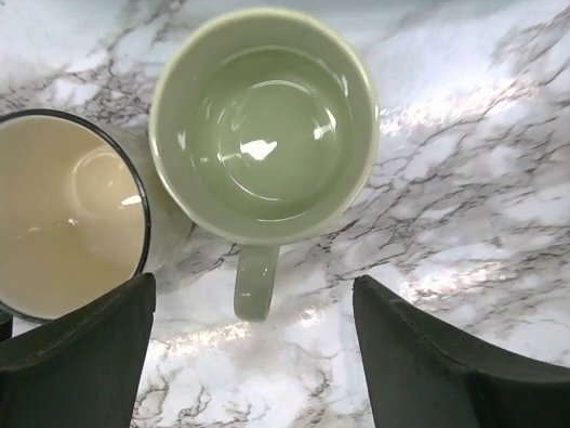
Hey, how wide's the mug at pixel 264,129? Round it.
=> To grasp the mug at pixel 264,129, the gripper must open about 8 cm.
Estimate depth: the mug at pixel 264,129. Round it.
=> Along the camera's viewing axis, the mug at pixel 264,129 is 24 cm out.
